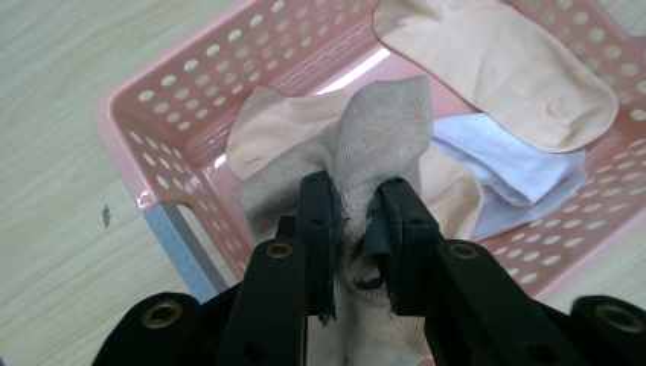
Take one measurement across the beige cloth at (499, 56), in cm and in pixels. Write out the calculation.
Actual span ≈ 7.9 cm
Edges: (468, 101), (526, 19)
Apparent span = √((526 − 468)² + (101 − 19)²) = 100 px
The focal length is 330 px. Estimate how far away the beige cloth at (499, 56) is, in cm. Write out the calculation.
Depth = focal length × actual span ÷ apparent span = 330 × 7.9 ÷ 100 = 26.1 cm
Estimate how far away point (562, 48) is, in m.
0.239
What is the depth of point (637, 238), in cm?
23.8
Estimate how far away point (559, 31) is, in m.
0.234
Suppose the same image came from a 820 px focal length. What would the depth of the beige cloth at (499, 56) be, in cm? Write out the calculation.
Depth = focal length × actual span ÷ apparent span = 820 × 7.9 ÷ 100 = 64.8 cm
